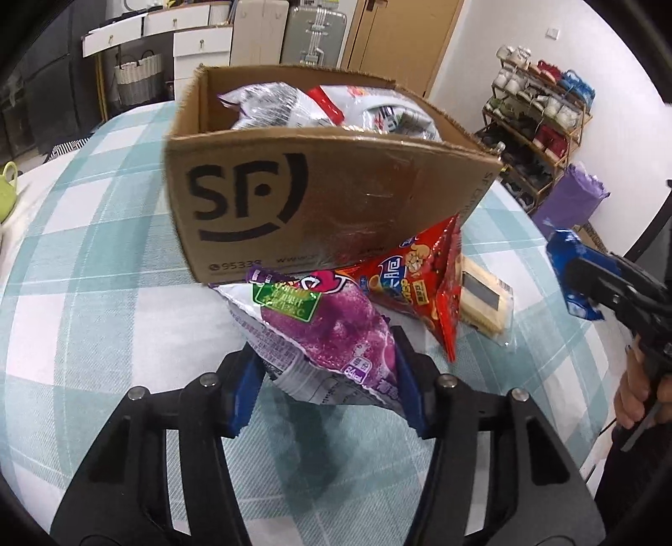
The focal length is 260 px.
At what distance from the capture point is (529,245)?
1.267 ft

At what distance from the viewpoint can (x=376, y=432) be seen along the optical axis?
0.539ft

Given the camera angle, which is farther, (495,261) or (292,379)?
(495,261)

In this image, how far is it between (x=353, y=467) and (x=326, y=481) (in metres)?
0.02

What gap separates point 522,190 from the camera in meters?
1.64

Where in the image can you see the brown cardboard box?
[294,198]

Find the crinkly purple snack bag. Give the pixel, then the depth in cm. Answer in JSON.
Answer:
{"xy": [324, 332], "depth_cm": 9.6}

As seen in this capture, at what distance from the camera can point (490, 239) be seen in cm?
35.6

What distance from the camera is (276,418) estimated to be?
6.20 inches

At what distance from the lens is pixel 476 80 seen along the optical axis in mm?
2014

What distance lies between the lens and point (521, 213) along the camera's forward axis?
0.45 metres

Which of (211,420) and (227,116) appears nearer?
(211,420)

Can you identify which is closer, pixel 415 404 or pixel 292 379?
pixel 415 404

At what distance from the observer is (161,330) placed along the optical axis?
0.572ft

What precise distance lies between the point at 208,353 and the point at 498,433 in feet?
0.62

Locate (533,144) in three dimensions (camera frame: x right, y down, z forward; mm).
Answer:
(1609, -966, 1400)

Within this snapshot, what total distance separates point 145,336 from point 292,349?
0.16 metres

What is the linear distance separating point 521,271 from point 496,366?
19.7 centimetres

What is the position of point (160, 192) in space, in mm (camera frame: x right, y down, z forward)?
(-211, -92, 262)
